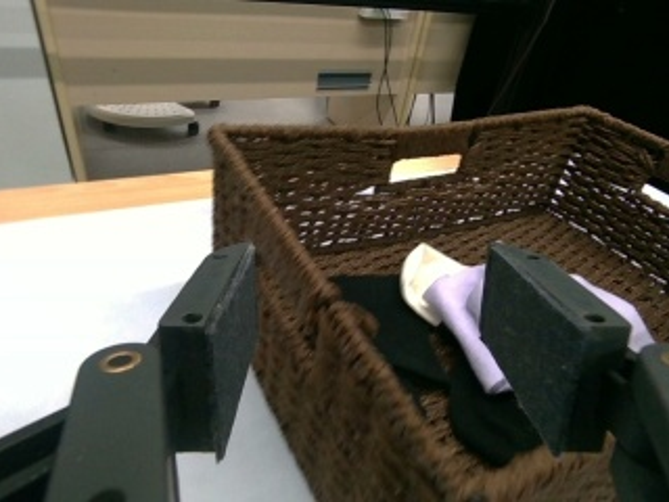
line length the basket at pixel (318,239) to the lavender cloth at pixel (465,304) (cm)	13.3
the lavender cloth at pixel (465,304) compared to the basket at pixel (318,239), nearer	lavender cloth
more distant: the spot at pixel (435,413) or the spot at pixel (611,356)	spot at pixel (435,413)
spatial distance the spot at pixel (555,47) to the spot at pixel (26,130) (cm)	162.1
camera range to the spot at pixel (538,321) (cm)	8.3
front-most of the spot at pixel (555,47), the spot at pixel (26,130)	spot at pixel (26,130)
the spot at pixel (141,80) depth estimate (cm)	134.0
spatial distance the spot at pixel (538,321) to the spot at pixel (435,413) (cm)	22.0
